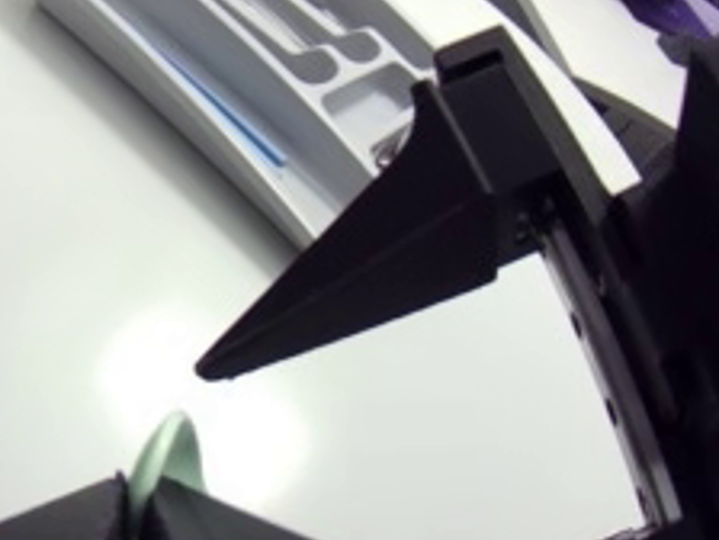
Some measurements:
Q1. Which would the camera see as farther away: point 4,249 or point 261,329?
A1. point 4,249

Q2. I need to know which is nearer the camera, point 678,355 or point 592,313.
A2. point 678,355

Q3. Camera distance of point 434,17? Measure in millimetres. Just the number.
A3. 781

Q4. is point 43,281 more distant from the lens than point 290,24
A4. No.

